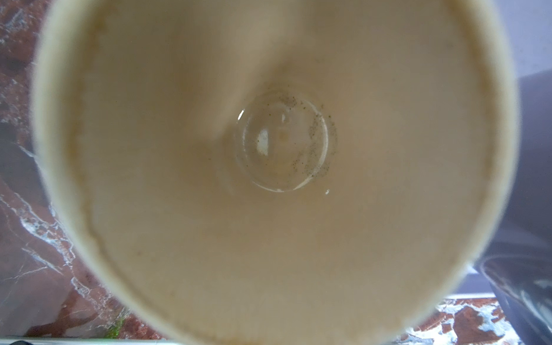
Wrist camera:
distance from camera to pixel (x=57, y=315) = 16cm
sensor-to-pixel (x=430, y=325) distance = 15cm
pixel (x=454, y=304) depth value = 14cm
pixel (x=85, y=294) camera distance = 15cm
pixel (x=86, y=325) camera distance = 16cm
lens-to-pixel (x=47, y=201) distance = 14cm
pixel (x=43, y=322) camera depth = 16cm
